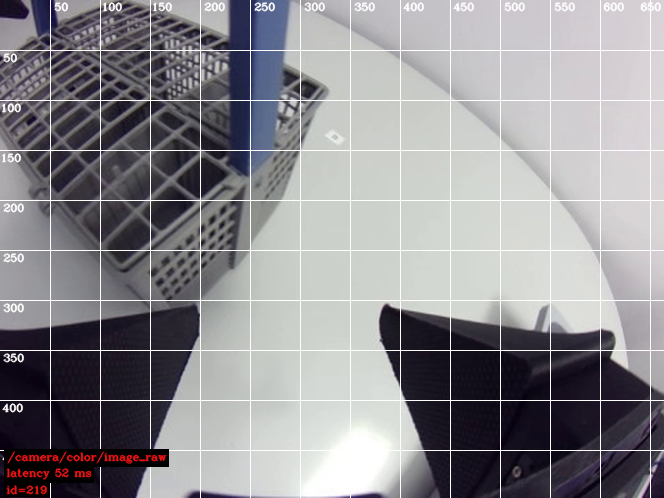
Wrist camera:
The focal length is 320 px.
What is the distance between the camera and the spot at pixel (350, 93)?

Roughly 362 millimeters.

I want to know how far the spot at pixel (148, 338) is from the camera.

Roughly 66 millimeters.

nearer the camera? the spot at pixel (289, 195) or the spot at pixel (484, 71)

The spot at pixel (289, 195).

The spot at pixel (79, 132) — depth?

Roughly 106 millimeters.

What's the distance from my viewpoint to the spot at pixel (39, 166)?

Roughly 92 millimeters.

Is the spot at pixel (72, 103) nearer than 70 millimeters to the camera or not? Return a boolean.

False

